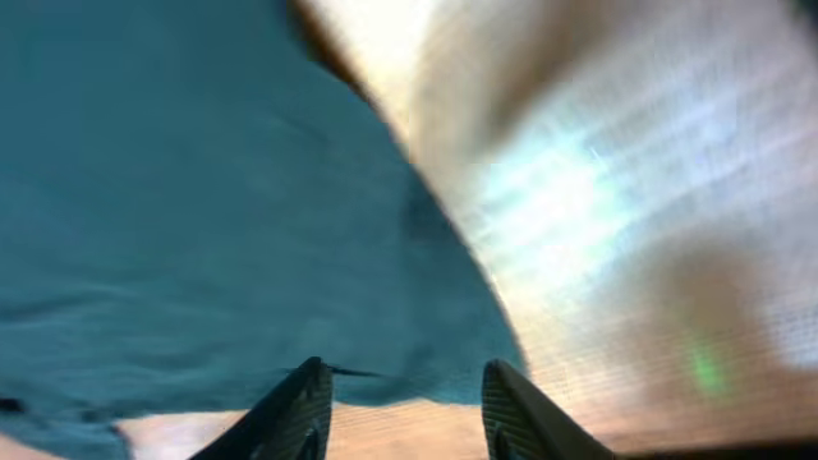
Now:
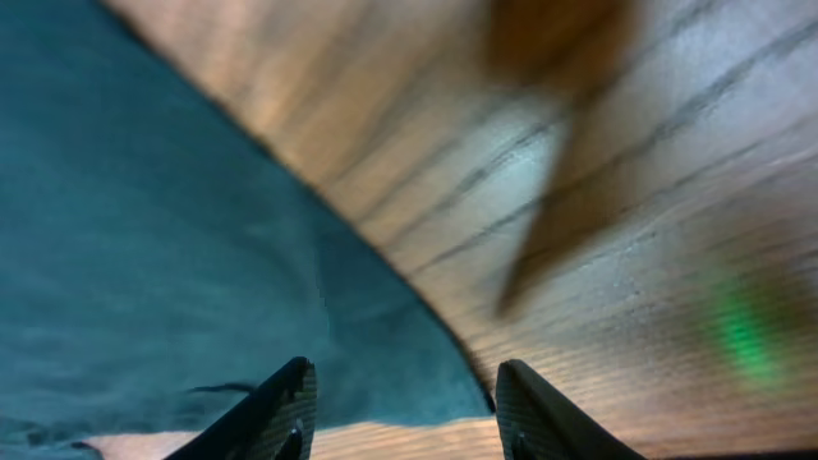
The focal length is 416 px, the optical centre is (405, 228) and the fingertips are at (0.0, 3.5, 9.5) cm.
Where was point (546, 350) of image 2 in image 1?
[570, 348]
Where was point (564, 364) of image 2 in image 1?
[580, 360]
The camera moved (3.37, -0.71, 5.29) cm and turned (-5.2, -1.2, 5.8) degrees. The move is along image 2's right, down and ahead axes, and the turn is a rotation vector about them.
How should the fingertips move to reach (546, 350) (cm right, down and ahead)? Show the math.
In image 1: (570, 348)
Lens distortion: small
Without the rotation = (570, 348) rotated by (5.2, 1.2, -5.8) degrees = (586, 292)
Parallax in y = 292 - 350 = -58 px
Pixels from centre = 292 - 228 = 64 px
Depth = (focal length * move down - pixels from centre * move ahead) / parallax = (416 * (-0.71) - 64 * 5.29) / (-58) = (-295.36 - 338.56) / (-58) = -633.92 / (-58) = 10.9 cm
Right of the camera = (x - centre x) * depth / focal length = (546 - 405) * 10.9 / 416 = 3.7 cm
Down from the camera = (y - centre y) * depth / focal length = (350 - 228) * 10.9 / 416 = 3.2 cm
From the fingertips = (right, down, depth) - fingertips = (3.7, 3.2, 10.9) - (0.0, 3.5, 9.5) = (3.7, -0.3, 1.4) cm
Between the fingers? maybe
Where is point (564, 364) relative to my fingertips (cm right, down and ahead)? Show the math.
In image 1: (580, 360)
Lens distortion: small
Without the rotation = (580, 360) rotated by (5.2, 1.2, -5.8) degrees = (597, 302)
Parallax in y = 302 - 364 = -62 px
Pixels from centre = 302 - 228 = 74 px
Depth = (focal length * move down - pixels from centre * move ahead) / parallax = (416 * (-0.71) - 74 * 5.29) / (-62) = (-295.36 - 391.46) / (-62) = -686.82 / (-62) = 11.1 cm
Right of the camera = (x - centre x) * depth / focal length = (564 - 405) * 11.1 / 416 = 4.2 cm
Down from the camera = (y - centre y) * depth / focal length = (364 - 228) * 11.1 / 416 = 3.6 cm
From the fingertips = (right, down, depth) - fingertips = (4.2, 3.6, 11.1) - (0.0, 3.5, 9.5) = (4.2, 0.1, 1.6) cm
Between the fingers? maybe
